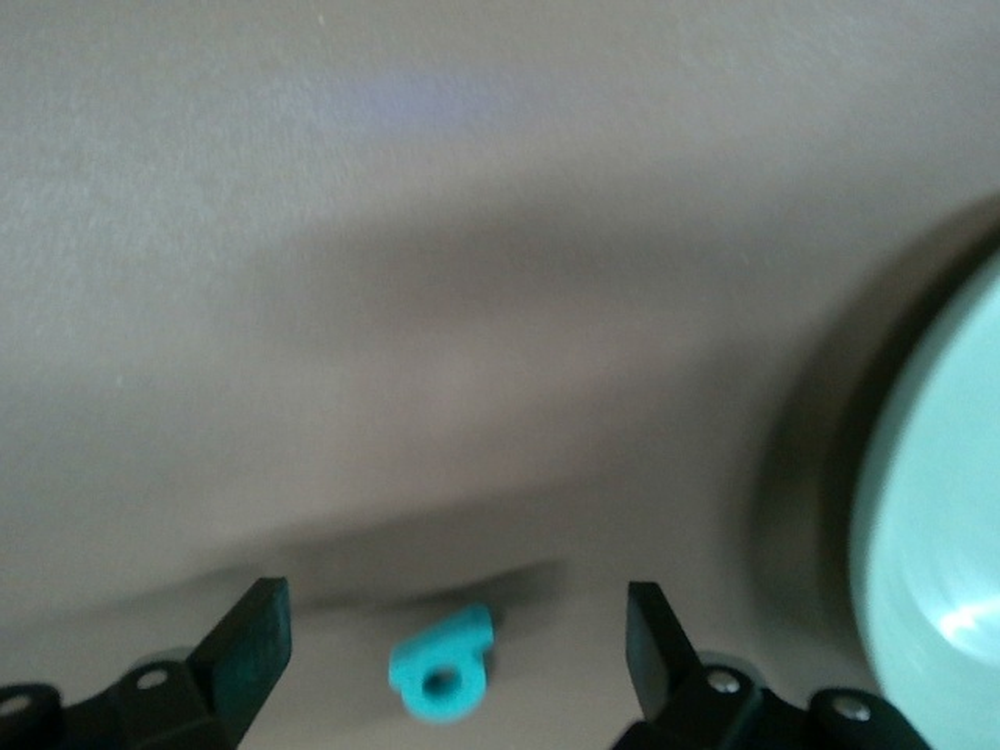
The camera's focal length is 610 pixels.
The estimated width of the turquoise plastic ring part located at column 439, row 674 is 2.8 centimetres.
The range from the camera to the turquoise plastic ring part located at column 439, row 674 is 17.5 centimetres.
